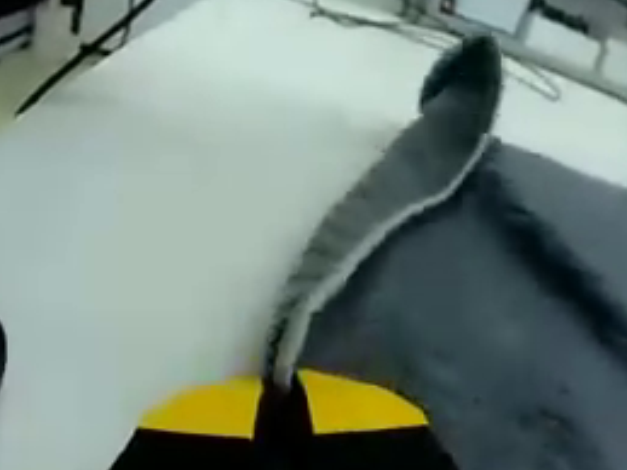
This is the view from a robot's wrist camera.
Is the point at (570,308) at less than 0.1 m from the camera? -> nope
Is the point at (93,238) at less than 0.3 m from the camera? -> yep
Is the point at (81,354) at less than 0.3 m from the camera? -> yep
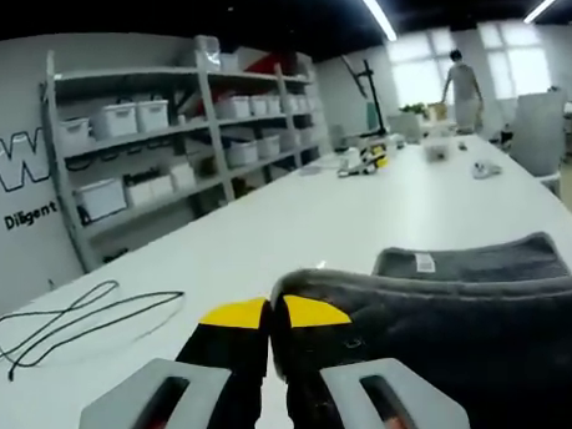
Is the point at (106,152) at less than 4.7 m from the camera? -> yep
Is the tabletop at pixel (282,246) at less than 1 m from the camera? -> yep
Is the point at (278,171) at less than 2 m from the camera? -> nope
